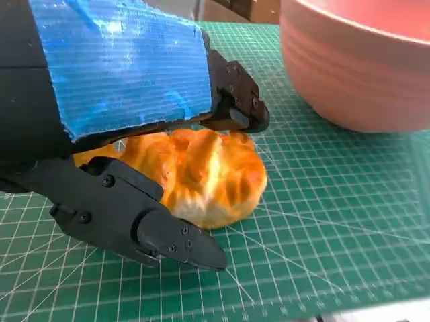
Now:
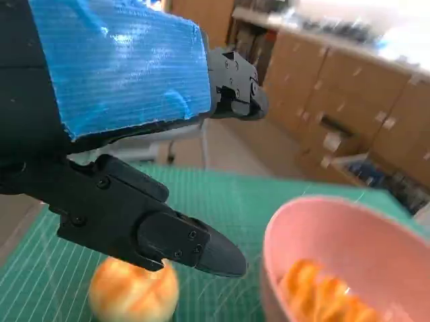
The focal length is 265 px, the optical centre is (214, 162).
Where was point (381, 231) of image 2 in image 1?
[414, 10]
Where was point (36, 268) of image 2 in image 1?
hidden
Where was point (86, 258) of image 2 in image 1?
hidden
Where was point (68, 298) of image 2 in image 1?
hidden
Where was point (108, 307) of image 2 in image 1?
hidden
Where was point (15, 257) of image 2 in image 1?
hidden
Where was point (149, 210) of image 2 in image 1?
on the gripper
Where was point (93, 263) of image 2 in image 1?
hidden
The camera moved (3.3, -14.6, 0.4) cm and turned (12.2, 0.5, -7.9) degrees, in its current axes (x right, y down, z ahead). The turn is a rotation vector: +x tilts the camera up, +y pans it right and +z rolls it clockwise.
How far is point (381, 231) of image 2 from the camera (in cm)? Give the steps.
In image 1: (414, 10)
Lens distortion: small
Without the rotation = (414, 10) rotated by (-12.2, -0.5, 7.9) degrees = (408, 103)
Parallax in y = 103 - 231 = -128 px
Pixels from centre = 103 - 162 = -59 px
Depth = (focal length * move down - pixels from centre * move ahead) / parallax = (265 * (-14.6) - (-59) * 0.4) / (-128) = (-3869 - (-23.6)) / (-128) = -3845.4 / (-128) = 30.0 cm
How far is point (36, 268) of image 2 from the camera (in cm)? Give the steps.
In image 1: hidden, so can't triangulate
Depth by eye ≈ 25.1 cm
